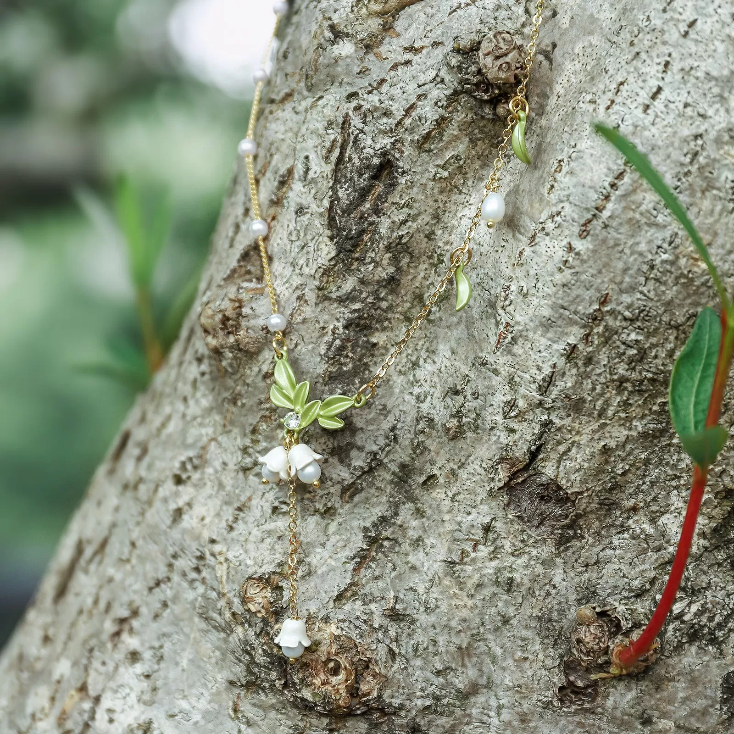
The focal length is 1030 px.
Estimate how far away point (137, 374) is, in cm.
39.4
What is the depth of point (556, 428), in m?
0.265
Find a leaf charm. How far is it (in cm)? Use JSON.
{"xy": [520, 138], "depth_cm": 26.6}
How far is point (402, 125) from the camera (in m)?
0.281
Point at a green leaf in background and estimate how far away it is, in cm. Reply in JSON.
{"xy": [666, 197], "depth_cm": 22.1}
